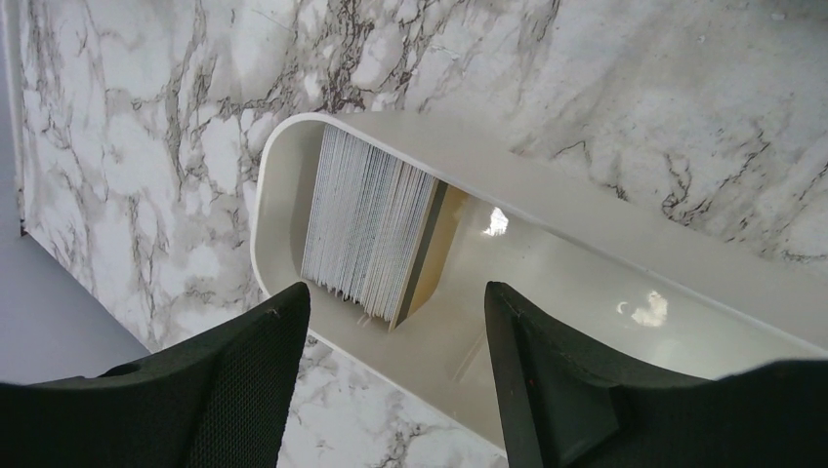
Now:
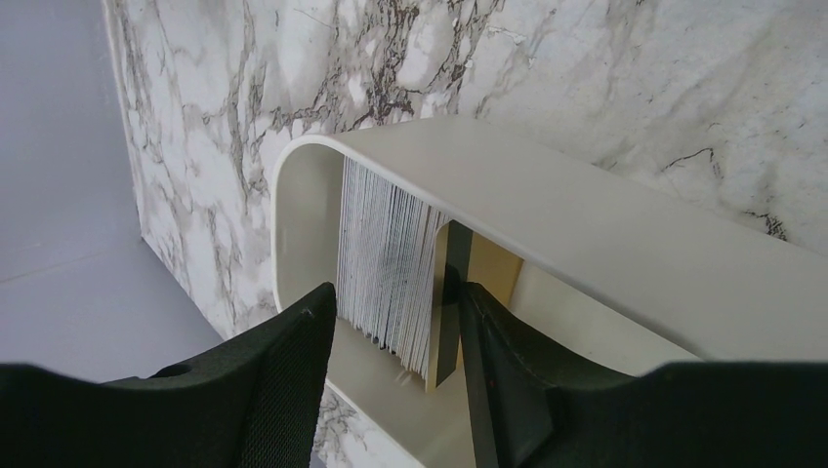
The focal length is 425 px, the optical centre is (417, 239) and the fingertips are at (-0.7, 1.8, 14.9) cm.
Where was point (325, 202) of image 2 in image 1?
[298, 176]
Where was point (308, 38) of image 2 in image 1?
[265, 37]
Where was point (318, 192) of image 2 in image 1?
[296, 166]
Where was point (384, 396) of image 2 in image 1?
[346, 336]
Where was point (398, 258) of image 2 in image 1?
[366, 216]
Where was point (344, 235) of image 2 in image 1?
[316, 202]
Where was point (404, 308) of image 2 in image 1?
[370, 262]
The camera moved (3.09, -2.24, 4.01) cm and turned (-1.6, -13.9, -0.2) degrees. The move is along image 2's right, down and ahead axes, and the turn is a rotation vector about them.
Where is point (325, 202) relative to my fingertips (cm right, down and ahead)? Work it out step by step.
Match in image 1: (298, 176)
Lens distortion: small
With the camera's turn undone = (298, 176) rotated by (1.6, 13.9, 0.2) degrees = (404, 166)
Shift in x = 404 − 325 = 79 px
Pixels from centre = 404 − 417 = -13 px
Depth = (focal length × move right − pixels from centre × move ahead) / shift = (425 × 3.09 − (-13) × 4.01) / 79 = (1313.25 − (-52.13)) / 79 = 1365.38 / 79 = 17.3 cm
Right of the camera = (x − centre x) × depth / focal length = (325 − 417) × 17.3 / 425 = -3.7 cm
Down from the camera = (y − centre y) × depth / focal length = (202 − 239) × 17.3 / 425 = -1.5 cm
From the fingertips = (right, down, depth) − fingertips = (-3.7, -1.5, 17.3) − (-0.7, 1.8, 14.9) = (-3.0, -3.3, 2.4) cm
Between the fingers? no
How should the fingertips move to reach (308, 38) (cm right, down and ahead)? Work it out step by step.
Match in image 1: (265, 37)
Lens distortion: small
With the camera's turn undone = (265, 37) rotated by (1.6, 13.9, 0.2) degrees = (373, 33)
Shift in x = 373 − 308 = 65 px
Pixels from centre = 373 − 417 = -44 px
Depth = (focal length × move right − pixels from centre × move ahead) / shift = (425 × 3.09 − (-44) × 4.01) / 65 = (1313.25 − (-176.44)) / 65 = 1489.69 / 65 = 22.9 cm
Right of the camera = (x − centre x) × depth / focal length = (308 − 417) × 22.9 / 425 = -5.9 cm
Down from the camera = (y − centre y) × depth / focal length = (38 − 239) × 22.9 / 425 = -10.8 cm
From the fingertips = (right, down, depth) − fingertips = (-5.9, -10.8, 22.9) − (-0.7, 1.8, 14.9) = (-5.2, -12.6, 8.0) cm
Between the fingers? no
